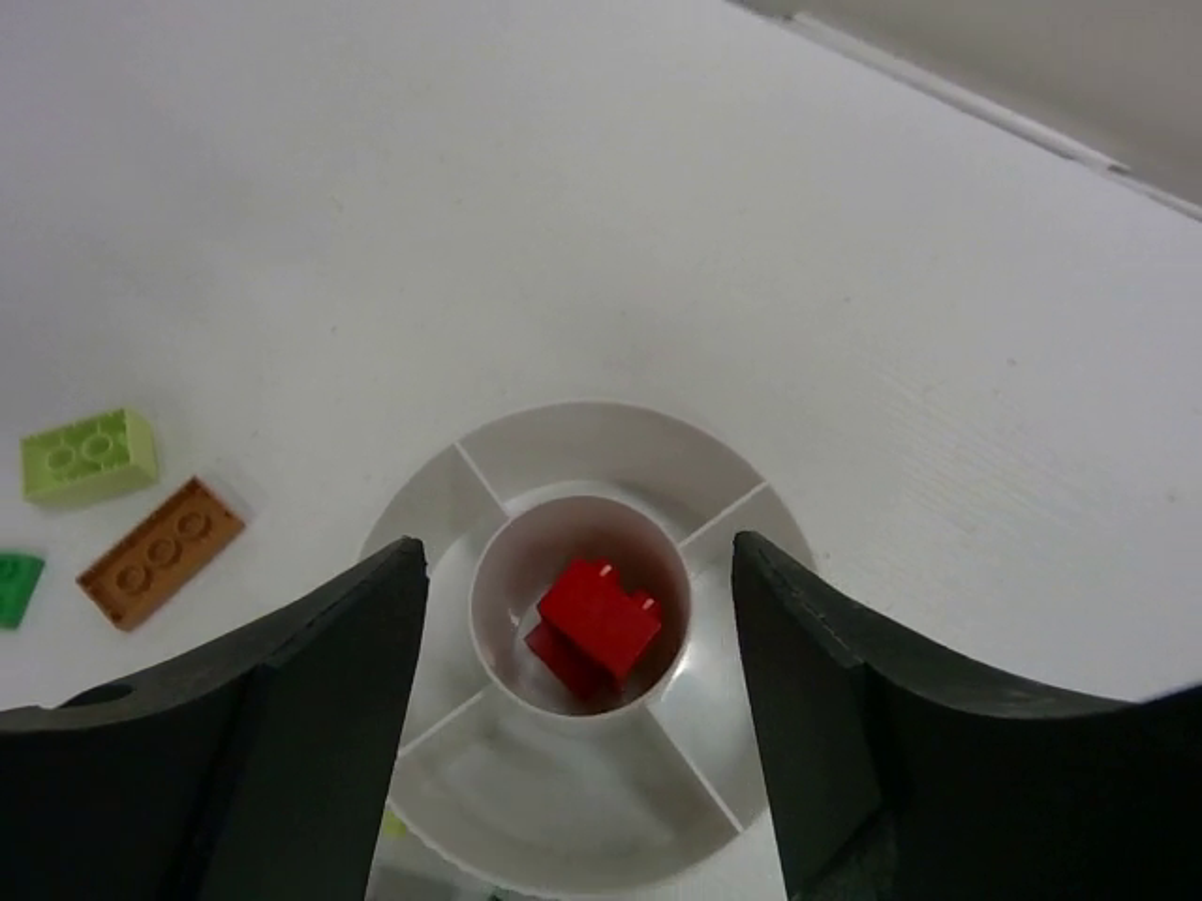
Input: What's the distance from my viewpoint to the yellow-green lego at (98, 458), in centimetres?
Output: 32.4 cm
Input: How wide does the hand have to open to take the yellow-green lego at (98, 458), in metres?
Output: 0.037 m
